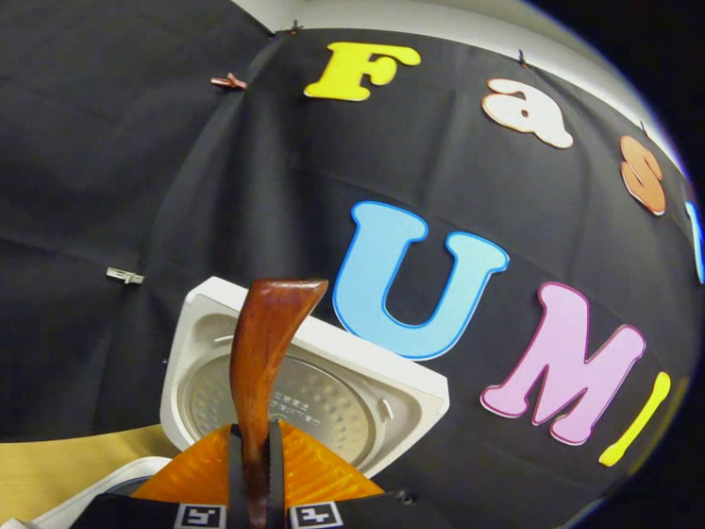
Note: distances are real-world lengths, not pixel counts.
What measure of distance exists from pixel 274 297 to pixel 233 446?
0.229 feet

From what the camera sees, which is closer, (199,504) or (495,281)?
(199,504)

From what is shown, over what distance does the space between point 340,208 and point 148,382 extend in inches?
27.21

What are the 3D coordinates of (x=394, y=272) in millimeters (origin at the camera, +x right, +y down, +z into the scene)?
(84, 17, 601)

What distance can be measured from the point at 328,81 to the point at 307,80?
60 mm

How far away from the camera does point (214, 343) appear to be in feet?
0.680

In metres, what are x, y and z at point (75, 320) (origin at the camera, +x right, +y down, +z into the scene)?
(-0.785, 0.179, 0.586)

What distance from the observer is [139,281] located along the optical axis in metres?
0.620

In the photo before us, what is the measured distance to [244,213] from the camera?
63.1 centimetres

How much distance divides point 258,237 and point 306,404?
1.581ft

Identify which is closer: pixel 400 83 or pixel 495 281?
pixel 495 281

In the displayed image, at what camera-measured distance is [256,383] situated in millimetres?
97

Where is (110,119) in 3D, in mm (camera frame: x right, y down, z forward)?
(-645, -522, 577)

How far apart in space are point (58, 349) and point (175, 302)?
511 mm

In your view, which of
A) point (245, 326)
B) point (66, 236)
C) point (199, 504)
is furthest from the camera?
point (66, 236)

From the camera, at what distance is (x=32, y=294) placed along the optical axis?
0.504m

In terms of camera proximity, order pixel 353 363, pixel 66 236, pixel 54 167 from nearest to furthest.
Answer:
pixel 353 363
pixel 54 167
pixel 66 236

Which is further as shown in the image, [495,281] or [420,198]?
[420,198]

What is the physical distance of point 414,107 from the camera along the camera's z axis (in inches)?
25.42

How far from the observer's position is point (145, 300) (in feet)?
2.025

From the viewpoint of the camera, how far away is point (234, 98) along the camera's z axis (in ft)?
2.171

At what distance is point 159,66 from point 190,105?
20.0 cm

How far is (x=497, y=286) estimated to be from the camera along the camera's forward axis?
1.797 feet
